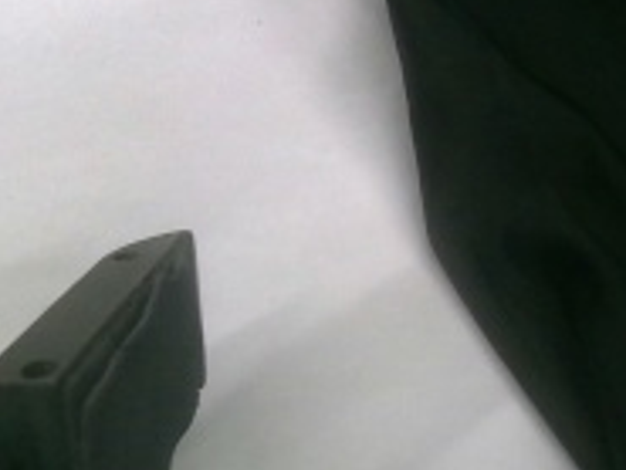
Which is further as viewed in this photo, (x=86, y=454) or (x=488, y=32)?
(x=488, y=32)

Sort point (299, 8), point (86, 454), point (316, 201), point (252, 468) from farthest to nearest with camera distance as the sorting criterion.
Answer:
point (299, 8), point (316, 201), point (252, 468), point (86, 454)

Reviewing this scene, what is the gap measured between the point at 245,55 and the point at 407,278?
0.189ft

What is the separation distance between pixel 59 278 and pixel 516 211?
80mm

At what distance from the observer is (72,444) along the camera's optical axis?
65 millimetres

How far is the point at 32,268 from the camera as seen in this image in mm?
129

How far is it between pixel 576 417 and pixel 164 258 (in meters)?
0.078

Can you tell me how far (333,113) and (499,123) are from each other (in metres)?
0.033

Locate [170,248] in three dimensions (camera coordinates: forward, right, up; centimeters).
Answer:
(9.0, -1.7, -0.2)

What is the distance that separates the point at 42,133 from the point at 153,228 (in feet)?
0.093

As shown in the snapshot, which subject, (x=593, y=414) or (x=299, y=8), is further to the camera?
(x=299, y=8)

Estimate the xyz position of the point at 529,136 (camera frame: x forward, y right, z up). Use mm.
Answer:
(140, 42, 19)

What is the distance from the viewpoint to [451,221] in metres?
0.137

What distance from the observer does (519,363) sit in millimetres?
128

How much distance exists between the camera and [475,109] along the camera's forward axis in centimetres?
14.3

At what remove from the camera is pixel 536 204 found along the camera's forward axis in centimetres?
12.9

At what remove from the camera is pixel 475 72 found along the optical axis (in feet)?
0.479

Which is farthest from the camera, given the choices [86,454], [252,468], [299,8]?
[299,8]

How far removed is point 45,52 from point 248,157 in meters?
0.045

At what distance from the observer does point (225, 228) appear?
13.5 cm

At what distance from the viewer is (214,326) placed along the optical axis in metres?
0.127

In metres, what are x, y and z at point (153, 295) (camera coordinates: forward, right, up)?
(0.082, -0.017, -0.007)
